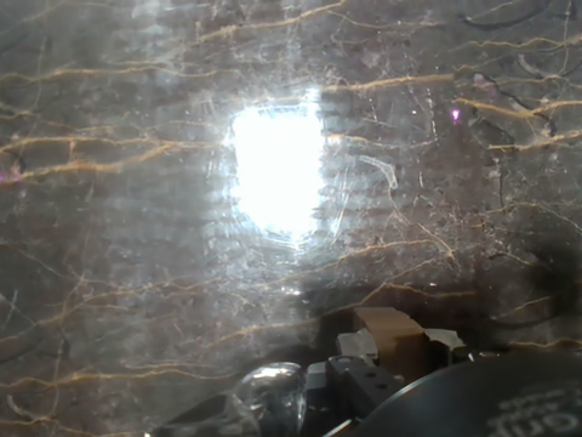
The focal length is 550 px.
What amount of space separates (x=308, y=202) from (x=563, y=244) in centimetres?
12.6

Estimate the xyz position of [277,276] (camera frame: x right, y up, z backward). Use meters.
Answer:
(-0.007, -0.028, -0.266)

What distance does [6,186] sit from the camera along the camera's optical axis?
269mm

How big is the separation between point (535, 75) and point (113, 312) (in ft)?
0.77

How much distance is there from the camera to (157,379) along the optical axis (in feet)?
0.87

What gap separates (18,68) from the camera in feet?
0.89

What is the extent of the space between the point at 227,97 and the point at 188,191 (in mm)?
49

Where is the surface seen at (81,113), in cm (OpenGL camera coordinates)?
(-10.1, 5.1, -27.0)

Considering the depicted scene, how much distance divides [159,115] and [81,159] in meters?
0.04

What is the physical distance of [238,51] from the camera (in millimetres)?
270

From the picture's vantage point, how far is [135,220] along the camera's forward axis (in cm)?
26.8

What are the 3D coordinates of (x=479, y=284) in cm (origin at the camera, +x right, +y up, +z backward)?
(9.2, -3.2, -26.5)

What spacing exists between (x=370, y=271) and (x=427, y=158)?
0.203ft

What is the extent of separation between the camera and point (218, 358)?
26.5cm

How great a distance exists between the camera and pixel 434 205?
267mm

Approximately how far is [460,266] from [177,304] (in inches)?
5.44

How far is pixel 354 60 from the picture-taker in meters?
0.27

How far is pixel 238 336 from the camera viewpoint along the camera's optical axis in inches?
10.45
